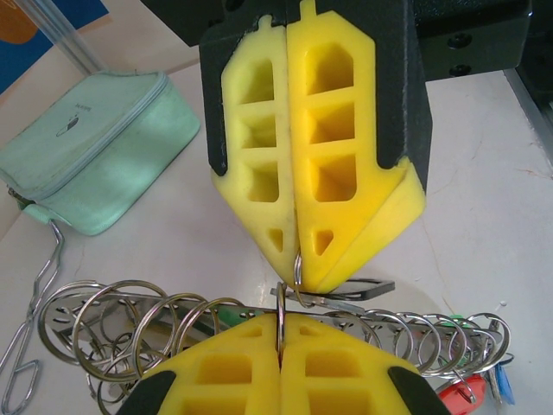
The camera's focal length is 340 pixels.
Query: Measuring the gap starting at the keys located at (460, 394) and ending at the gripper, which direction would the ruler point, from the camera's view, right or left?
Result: left
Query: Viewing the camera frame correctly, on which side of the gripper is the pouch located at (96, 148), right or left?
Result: left
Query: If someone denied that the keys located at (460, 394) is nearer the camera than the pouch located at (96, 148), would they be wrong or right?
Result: wrong
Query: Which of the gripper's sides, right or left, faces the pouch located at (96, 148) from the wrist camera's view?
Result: left
